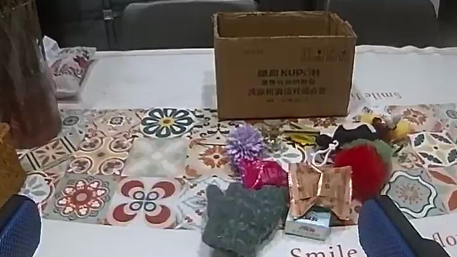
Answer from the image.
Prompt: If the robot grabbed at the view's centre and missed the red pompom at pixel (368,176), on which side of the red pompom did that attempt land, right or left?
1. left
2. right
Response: 1. left

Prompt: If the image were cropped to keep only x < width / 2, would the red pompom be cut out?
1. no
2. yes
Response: 2. yes

